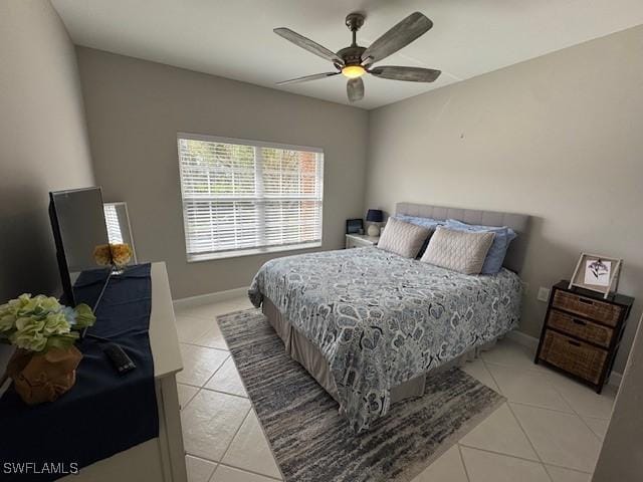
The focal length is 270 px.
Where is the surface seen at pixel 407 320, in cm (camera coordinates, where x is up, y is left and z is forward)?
(-51, -55, 172)

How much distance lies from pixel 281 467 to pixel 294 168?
316 centimetres

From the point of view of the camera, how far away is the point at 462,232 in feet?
8.46

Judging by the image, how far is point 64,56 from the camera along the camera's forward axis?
1.99m

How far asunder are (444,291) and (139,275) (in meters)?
2.19

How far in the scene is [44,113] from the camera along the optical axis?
5.07ft

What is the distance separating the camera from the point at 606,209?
210cm

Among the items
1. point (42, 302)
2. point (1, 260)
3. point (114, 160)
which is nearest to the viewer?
point (42, 302)

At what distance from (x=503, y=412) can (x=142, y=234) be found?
3.54 meters

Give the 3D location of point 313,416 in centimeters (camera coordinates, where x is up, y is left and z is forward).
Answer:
(-116, 5, 176)

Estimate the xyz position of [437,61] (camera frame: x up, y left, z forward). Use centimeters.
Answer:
(167, -108, 248)

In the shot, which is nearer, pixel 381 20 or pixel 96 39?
pixel 381 20

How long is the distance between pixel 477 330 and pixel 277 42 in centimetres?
285

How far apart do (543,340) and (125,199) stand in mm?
4082

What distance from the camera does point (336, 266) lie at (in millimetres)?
2535

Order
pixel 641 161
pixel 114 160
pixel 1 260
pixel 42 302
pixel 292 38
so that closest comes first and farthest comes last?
pixel 42 302
pixel 1 260
pixel 292 38
pixel 641 161
pixel 114 160

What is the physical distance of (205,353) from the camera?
2.37 m

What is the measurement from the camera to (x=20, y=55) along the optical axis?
131cm

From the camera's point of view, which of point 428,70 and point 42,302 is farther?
point 428,70

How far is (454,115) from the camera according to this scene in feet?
10.0

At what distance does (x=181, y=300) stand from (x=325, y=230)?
2148mm

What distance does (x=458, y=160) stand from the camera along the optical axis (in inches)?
120
